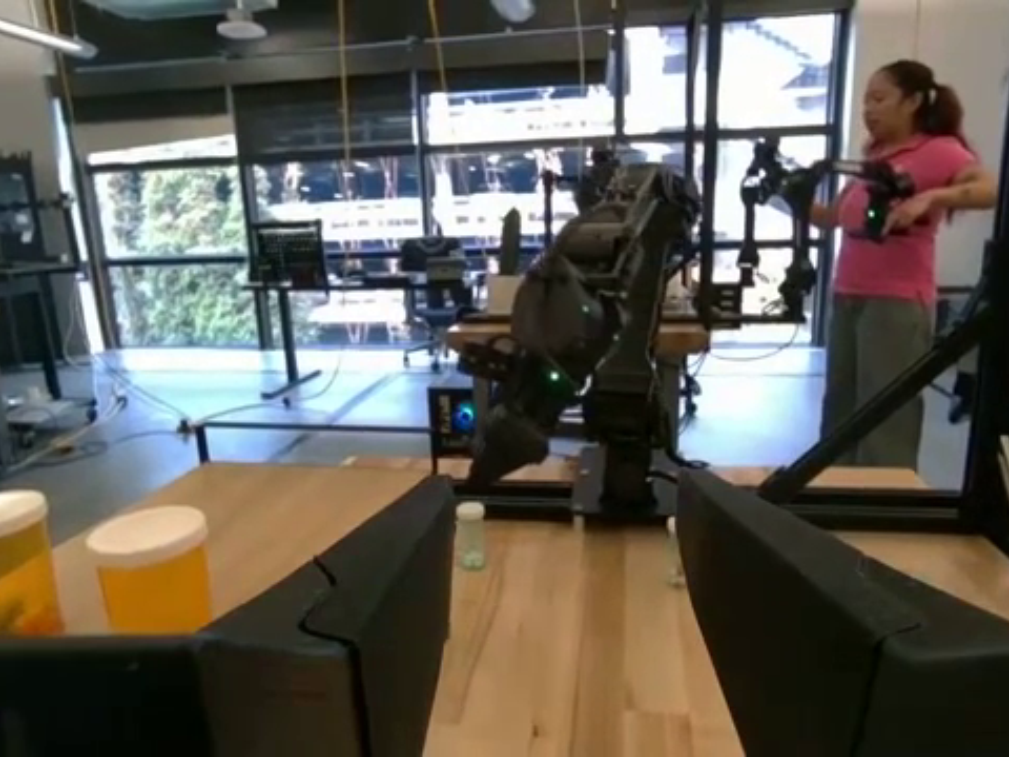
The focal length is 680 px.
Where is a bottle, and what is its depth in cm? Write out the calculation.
Position in the image: (474, 514)
Opposite edges: (470, 503), (470, 568)
Apparent span = 568 - 503 = 65 px
Physical span ≈ 6.6 cm
Depth = focal length * physical span / apparent span = 680 * 6.6 / 65 = 69.0 cm
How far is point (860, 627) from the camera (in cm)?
6.0
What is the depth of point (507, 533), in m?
0.743
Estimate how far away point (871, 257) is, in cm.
196.1
